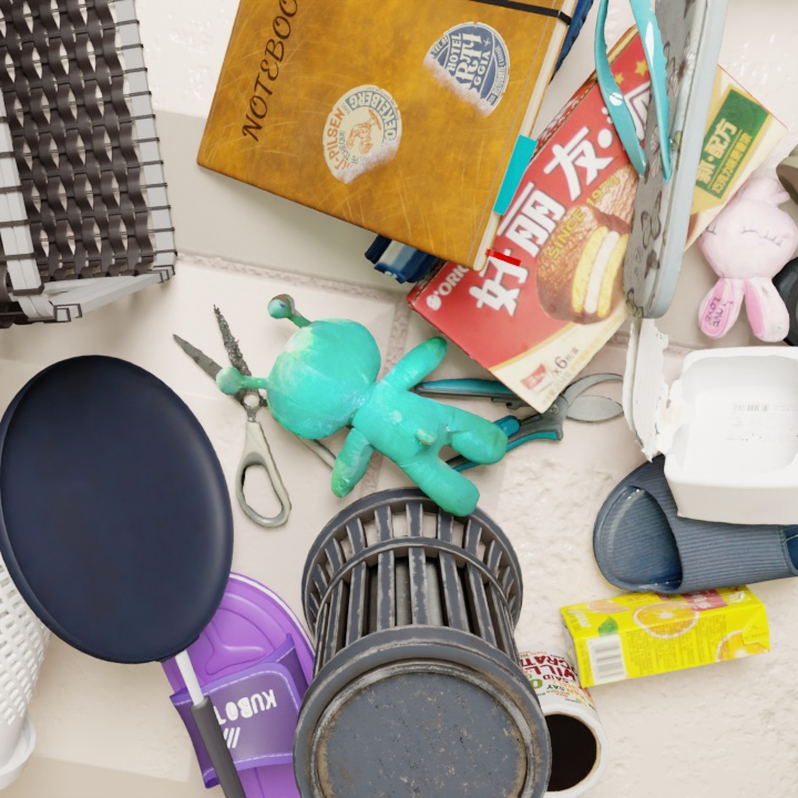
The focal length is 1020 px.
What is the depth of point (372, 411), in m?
0.643
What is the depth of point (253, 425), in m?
0.718
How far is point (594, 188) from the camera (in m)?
0.626
